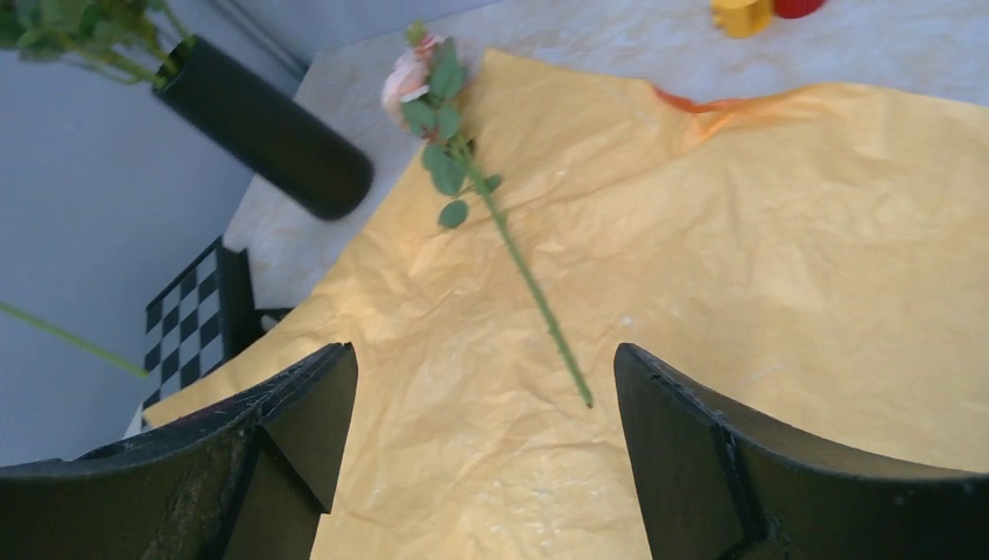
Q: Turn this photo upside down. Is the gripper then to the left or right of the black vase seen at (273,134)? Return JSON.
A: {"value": "left"}
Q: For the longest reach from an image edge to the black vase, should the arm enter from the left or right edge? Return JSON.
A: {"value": "right"}
